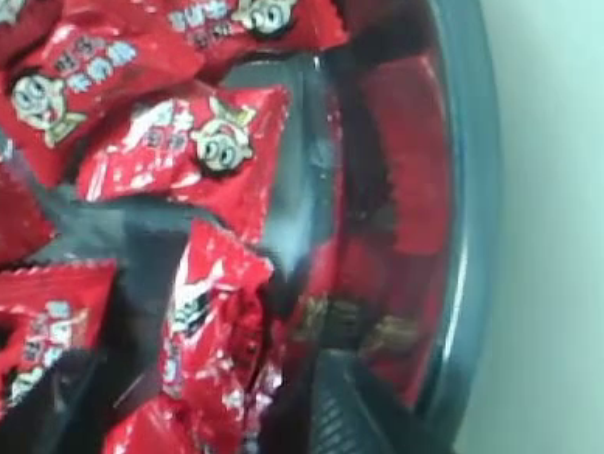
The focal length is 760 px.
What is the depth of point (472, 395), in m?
0.180
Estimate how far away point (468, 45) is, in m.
0.134
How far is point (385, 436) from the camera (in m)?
0.090
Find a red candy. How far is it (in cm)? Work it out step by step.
Position in the image: (199, 146)
Edge pixels: (113, 126), (275, 167)
Size in the image = √((275 - 113)² + (167 - 126)²) = 167 px
Actual size ≈ 3.6 cm
Depth = focal length × actual size / size in the image = 760 × 3.6 / 167 = 16.4 cm
